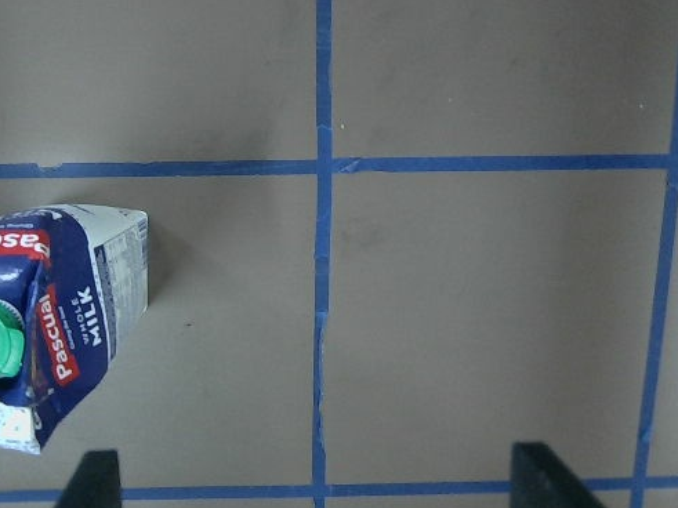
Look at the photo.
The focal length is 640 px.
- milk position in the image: (25, 325)
